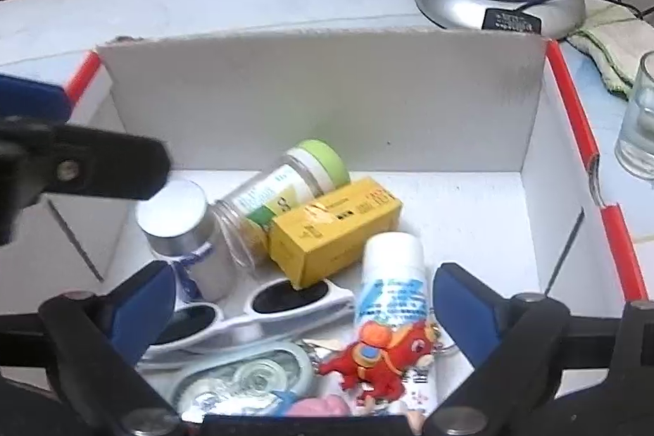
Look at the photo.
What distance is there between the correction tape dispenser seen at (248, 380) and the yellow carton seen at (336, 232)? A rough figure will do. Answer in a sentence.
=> The distance of the correction tape dispenser from the yellow carton is about 9 centimeters.
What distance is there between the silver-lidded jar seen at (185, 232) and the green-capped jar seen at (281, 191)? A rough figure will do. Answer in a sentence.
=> The distance of the silver-lidded jar seen at (185, 232) from the green-capped jar seen at (281, 191) is about 7 centimeters.
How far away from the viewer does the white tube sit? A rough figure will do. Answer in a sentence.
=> From the lens, the white tube is about 26 centimeters away.
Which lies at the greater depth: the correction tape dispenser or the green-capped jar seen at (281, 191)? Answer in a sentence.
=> Measured from the camera, the farther of the correction tape dispenser and the green-capped jar seen at (281, 191) is the green-capped jar.
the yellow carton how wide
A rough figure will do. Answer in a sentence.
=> From the image, the width of the yellow carton is estimated at 4 centimeters.
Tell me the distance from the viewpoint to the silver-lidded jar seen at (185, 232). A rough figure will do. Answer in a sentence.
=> The z-distance from the camera to the silver-lidded jar seen at (185, 232) is 25 centimeters.
